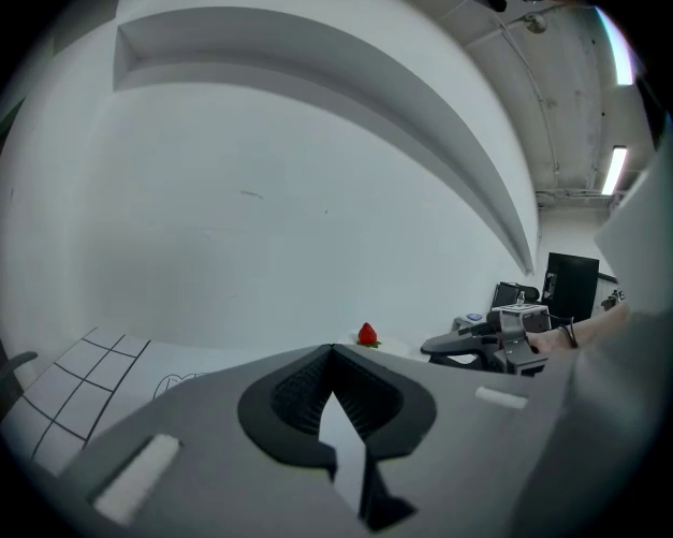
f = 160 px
Operator: Check whether the point at column 304, row 352 lies at a greater depth than the point at column 304, row 222. Write 1 for yes and 0 for no.
Robot: 0
Operator: What is the distance between the point at column 246, row 272 and the point at column 253, row 324, measured point to point?
Robot: About 117 mm, straight-line.
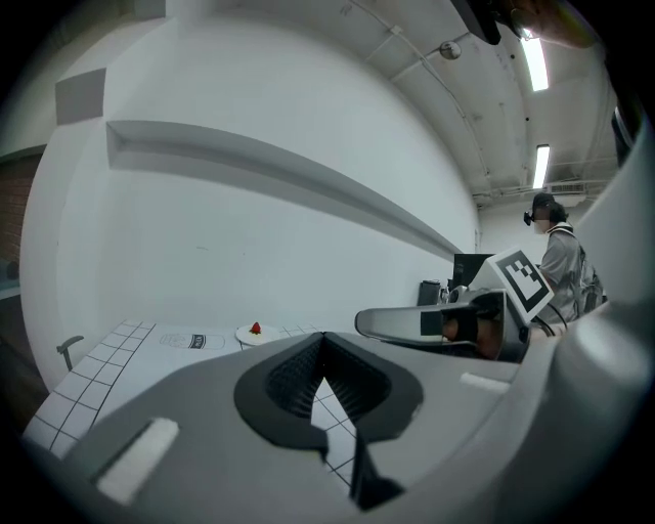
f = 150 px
Operator: Check whether the point at column 316, row 343 lies at a greater depth than the point at column 297, row 162. Write 1 for yes and 0 for no.
Robot: 0
Operator: What is the distance between the point at column 316, row 343 and the point at column 297, row 162, measured point to point?
Robot: About 618 mm, straight-line.
